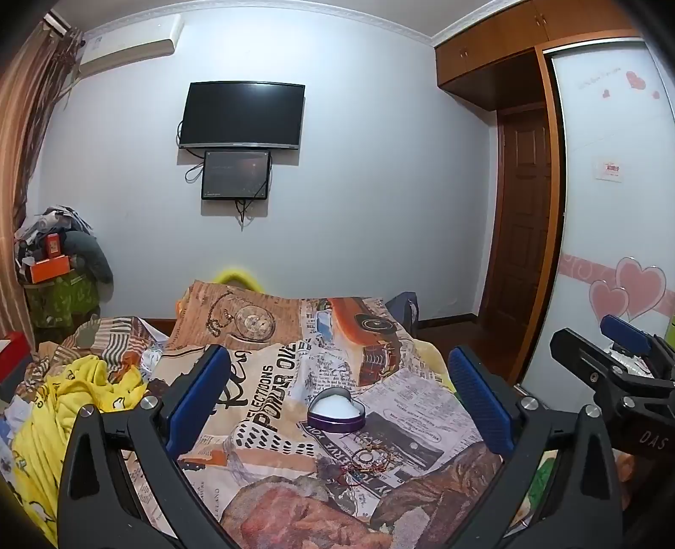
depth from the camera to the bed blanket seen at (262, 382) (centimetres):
50
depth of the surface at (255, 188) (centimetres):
139
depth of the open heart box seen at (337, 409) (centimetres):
43
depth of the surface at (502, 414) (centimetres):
6
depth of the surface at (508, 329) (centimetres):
182
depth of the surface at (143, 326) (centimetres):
86
